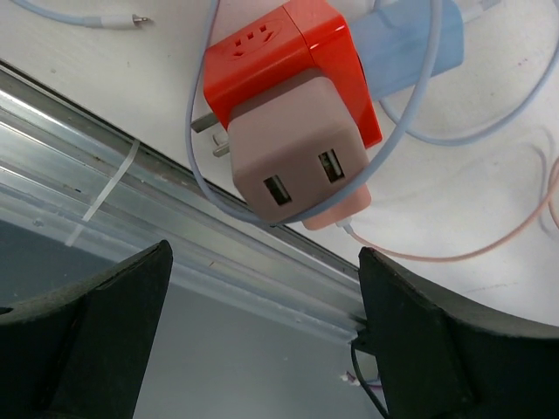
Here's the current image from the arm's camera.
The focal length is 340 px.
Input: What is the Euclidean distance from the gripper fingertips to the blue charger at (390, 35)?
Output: roughly 103 millimeters
